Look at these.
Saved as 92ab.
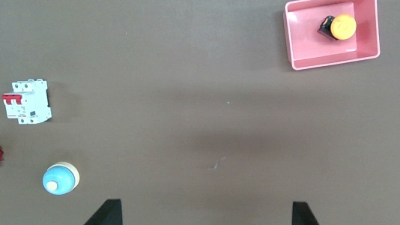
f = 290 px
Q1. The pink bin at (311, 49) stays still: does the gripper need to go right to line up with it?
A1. yep

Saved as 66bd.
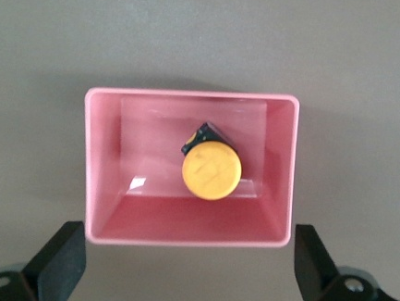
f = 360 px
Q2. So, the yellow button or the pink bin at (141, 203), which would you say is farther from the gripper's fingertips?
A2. pink bin

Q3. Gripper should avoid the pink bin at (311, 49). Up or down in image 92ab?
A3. down

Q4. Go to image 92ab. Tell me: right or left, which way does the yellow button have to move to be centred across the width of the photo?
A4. left

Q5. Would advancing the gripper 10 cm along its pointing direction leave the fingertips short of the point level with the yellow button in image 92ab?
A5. yep

